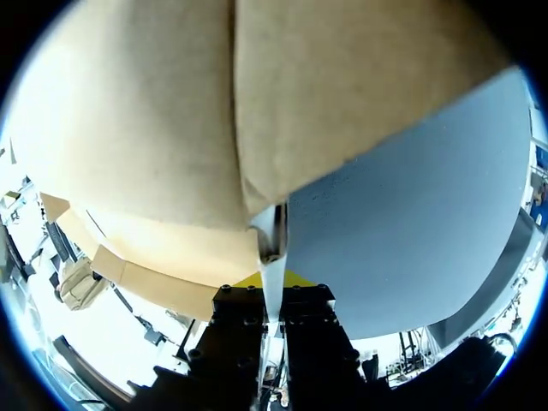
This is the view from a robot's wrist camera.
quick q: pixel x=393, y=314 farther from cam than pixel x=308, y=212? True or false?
True.
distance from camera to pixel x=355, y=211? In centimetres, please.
The camera is 13.1 cm from pixel x=355, y=211.
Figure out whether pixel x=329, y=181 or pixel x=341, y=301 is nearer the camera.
Pixel x=329, y=181, it seems.
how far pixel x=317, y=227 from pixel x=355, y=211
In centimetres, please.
The distance is about 3.4 cm.
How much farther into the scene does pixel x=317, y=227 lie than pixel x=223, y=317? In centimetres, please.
That's about 8.1 cm.
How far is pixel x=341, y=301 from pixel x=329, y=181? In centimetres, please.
About 14.6 cm apart.
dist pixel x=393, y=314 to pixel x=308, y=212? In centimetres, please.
I'd say 21.8 cm.
